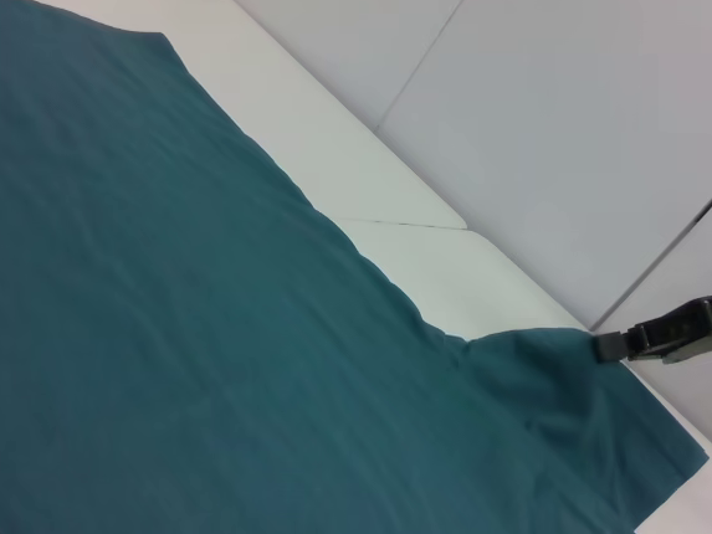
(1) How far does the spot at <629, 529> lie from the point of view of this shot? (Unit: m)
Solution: Close to 0.514 m.
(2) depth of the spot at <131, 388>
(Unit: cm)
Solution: I'd say 34.4 cm.
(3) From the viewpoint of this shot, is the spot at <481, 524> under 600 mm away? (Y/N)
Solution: Y
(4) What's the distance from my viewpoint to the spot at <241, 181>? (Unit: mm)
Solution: The camera is 603 mm from the spot at <241, 181>.
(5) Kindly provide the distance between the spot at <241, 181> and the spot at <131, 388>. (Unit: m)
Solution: Straight line: 0.287 m.
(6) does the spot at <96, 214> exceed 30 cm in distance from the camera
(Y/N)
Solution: Y
